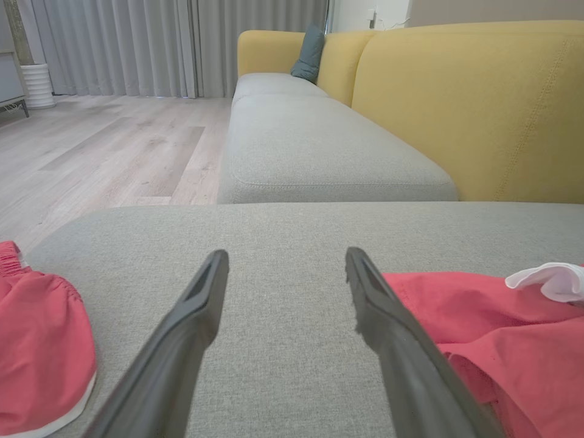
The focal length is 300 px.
The depth at the spot at pixel x=364, y=177 is 0.673 m.
The spot at pixel x=353, y=17 and the spot at pixel x=510, y=72 sit about 2.350 m from each other.
The range from the camera to the spot at pixel x=510, y=72 is 0.627 m.
